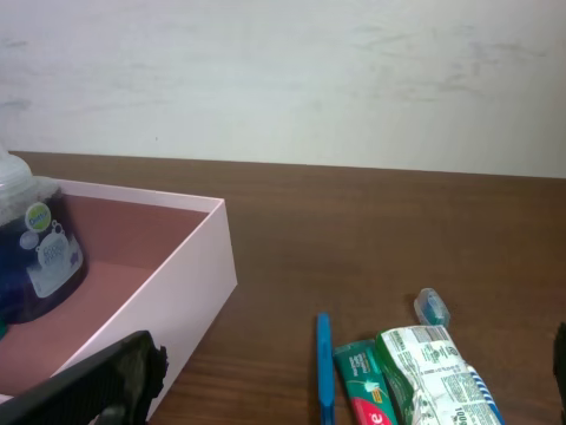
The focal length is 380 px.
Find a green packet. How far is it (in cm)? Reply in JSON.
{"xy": [442, 396], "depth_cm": 23.5}
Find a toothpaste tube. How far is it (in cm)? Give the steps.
Location: (359, 370)
Opposite edges: (347, 392), (384, 380)
Span in pixels = √((384 - 347)² + (392 - 380)²) = 39 px
True span ≈ 2.6 cm
Distance from the camera = focal length × true span / span in pixels = 380 × 2.6 / 39 = 25.3 cm
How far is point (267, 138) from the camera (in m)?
0.613
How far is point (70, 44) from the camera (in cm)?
56.2
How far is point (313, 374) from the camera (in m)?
0.284
